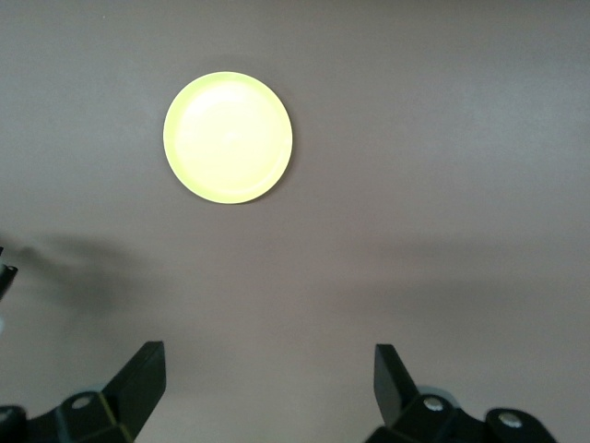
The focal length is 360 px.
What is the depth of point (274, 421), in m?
0.60
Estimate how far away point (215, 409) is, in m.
0.60
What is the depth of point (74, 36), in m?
0.50
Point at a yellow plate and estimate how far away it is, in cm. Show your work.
Position in the image: (228, 134)
Opposite edges: (227, 72), (227, 202)
Size in pixels = 202 - 72 = 130 px
Physical size ≈ 18.3 cm
Depth = focal length × physical size / size in pixels = 360 × 18.3 / 130 = 50.7 cm
